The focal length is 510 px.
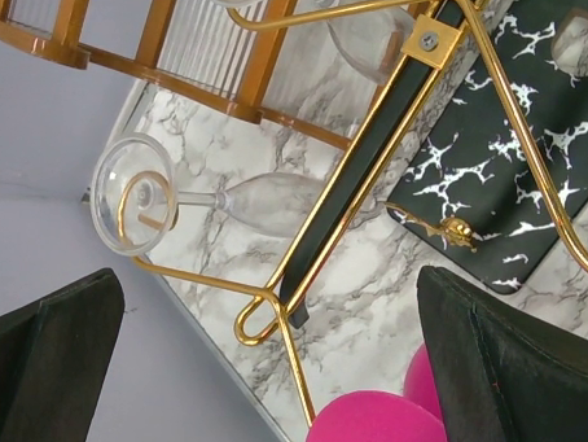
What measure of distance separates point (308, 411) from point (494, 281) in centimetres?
26.8

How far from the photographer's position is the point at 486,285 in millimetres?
443

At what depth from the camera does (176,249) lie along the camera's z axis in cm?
64.9

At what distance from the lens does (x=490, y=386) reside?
98 mm

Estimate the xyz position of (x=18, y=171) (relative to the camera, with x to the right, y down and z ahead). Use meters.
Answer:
(-0.363, -0.065, 0.664)

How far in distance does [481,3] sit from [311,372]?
44.0cm

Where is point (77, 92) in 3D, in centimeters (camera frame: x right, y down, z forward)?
(-27.8, -16.4, 64.6)

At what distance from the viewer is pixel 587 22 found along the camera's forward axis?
39.5 cm

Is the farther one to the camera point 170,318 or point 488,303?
point 170,318

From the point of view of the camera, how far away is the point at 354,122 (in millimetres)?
517

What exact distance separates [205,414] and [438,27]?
50.5 cm

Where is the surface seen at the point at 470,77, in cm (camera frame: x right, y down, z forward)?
(15.4, -12.5, 43.8)

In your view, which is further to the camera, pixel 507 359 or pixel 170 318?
pixel 170 318

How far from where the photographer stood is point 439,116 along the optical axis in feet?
1.536

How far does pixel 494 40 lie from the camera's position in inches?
16.83

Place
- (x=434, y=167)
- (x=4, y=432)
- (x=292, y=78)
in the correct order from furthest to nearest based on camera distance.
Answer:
1. (x=292, y=78)
2. (x=434, y=167)
3. (x=4, y=432)

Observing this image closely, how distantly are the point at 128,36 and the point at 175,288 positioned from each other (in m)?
0.314

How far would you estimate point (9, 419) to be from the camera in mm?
90

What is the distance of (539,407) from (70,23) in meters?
0.304

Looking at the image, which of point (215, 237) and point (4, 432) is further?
point (215, 237)

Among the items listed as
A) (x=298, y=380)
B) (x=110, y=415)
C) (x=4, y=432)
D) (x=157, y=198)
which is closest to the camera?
(x=4, y=432)

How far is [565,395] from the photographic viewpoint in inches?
2.80

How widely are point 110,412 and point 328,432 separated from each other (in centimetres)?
37.5
